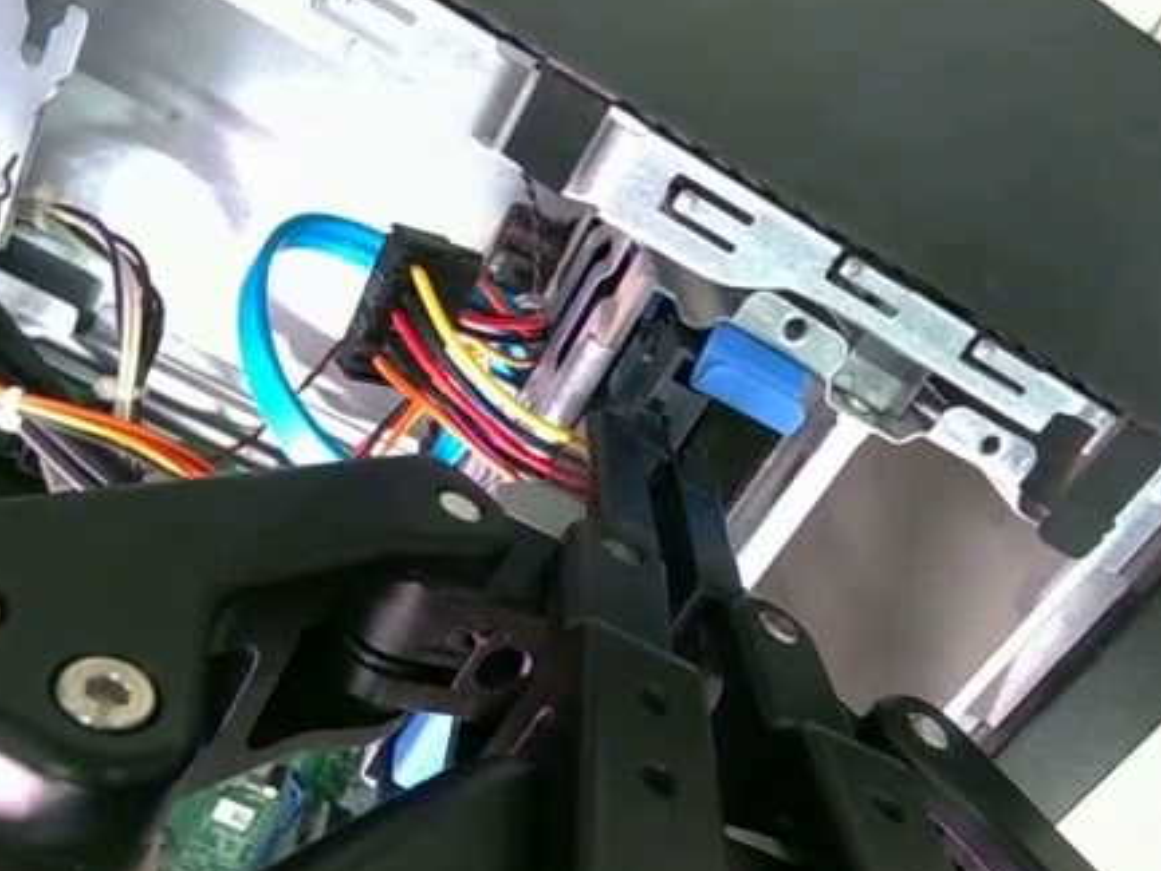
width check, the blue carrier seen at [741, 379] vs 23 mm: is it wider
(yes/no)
No
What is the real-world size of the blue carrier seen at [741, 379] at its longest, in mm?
17 mm
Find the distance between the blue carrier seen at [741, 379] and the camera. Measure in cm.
15.0 cm
